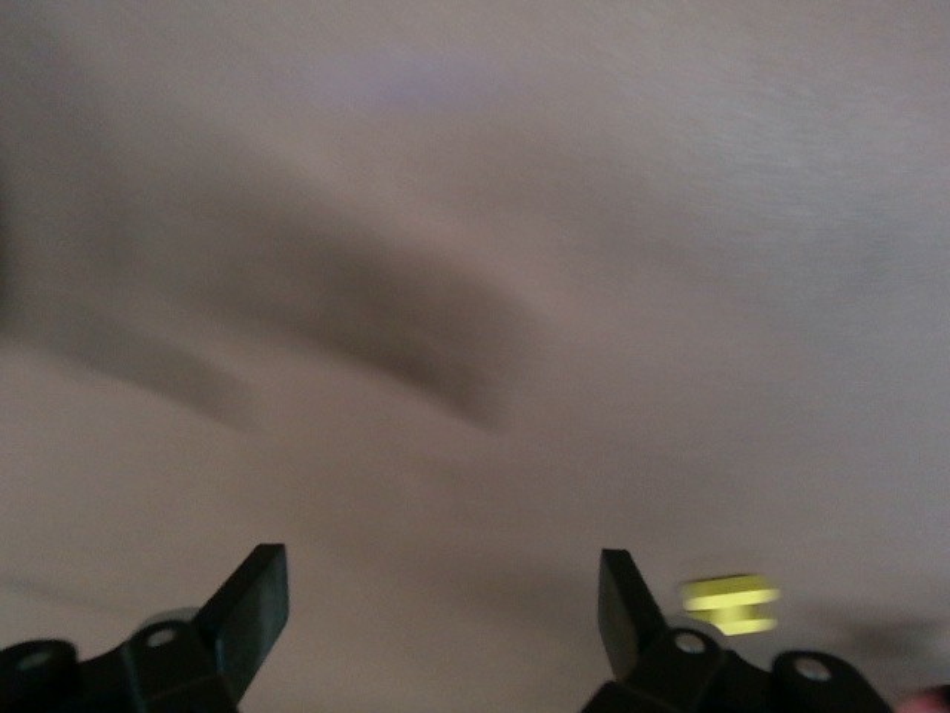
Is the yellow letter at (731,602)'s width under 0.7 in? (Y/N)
N
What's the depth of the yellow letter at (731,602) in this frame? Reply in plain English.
Maybe 9.8 in.
